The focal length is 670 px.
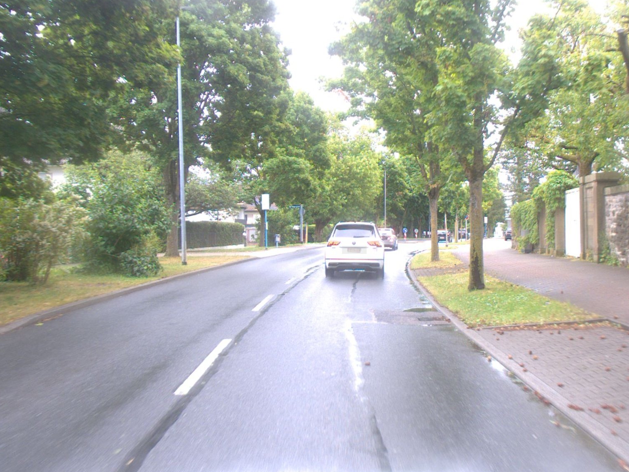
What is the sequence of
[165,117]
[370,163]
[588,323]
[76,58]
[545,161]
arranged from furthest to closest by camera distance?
[370,163] > [545,161] > [165,117] > [76,58] > [588,323]

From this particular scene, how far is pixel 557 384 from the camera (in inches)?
258

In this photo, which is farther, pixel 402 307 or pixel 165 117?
pixel 165 117

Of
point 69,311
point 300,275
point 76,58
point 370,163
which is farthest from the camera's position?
point 370,163

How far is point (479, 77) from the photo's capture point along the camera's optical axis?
1280 centimetres

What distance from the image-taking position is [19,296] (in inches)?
558

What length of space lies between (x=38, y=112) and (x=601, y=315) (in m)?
10.1

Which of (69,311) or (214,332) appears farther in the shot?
(69,311)

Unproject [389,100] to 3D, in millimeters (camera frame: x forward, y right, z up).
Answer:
(26647, 3003, 5162)

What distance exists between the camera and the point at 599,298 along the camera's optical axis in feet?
38.6

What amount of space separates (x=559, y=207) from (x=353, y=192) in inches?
2065

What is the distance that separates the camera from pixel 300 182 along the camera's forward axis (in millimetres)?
51929

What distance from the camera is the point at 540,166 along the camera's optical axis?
28.7m

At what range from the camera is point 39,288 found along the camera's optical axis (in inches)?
597

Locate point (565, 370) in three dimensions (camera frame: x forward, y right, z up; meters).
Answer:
(7.15, 2.72, -1.39)

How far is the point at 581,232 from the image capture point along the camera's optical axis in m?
20.3

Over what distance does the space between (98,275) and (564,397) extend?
14881mm

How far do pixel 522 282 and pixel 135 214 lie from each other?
10.9 meters

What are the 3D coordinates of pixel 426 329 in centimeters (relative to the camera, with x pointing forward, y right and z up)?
(1057, 177, -141)

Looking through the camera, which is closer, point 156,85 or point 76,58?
point 156,85

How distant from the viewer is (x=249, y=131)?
28171 millimetres

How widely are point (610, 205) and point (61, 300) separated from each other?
46.9 feet

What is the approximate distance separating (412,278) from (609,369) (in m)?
14.1
